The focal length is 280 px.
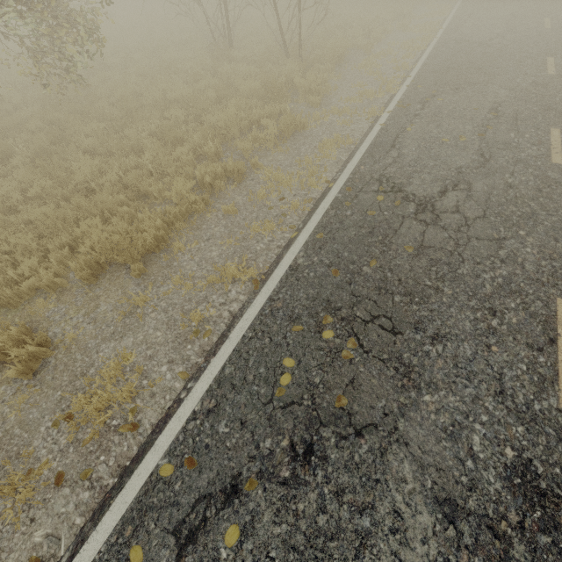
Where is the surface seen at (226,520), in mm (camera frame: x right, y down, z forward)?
(-505, 2204, 2588)

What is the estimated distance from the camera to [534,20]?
11219 millimetres

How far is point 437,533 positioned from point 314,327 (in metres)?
2.21

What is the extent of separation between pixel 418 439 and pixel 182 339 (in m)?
3.11

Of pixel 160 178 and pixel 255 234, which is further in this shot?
pixel 160 178

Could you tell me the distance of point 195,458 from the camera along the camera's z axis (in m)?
2.93

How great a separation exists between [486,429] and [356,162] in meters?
5.27

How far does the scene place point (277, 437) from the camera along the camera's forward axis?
2.96m

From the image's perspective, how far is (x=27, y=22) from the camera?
21.7 ft

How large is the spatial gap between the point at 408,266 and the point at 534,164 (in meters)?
3.83

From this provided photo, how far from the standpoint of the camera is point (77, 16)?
7.71m

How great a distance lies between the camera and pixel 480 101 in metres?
7.28

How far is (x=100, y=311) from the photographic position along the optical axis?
14.4 ft

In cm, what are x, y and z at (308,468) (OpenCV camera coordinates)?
(27, 185, 277)

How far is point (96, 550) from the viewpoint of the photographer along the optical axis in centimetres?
257

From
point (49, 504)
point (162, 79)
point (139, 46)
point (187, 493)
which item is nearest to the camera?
point (187, 493)

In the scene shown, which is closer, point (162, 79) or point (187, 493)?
point (187, 493)

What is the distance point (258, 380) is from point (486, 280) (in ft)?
11.1

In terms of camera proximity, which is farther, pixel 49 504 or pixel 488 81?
pixel 488 81

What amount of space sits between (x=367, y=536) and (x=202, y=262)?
13.4 ft

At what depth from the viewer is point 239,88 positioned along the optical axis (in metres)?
9.23

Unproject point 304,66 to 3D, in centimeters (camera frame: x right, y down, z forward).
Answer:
(79, -731, 956)

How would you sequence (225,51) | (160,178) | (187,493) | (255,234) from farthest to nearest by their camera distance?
(225,51), (160,178), (255,234), (187,493)
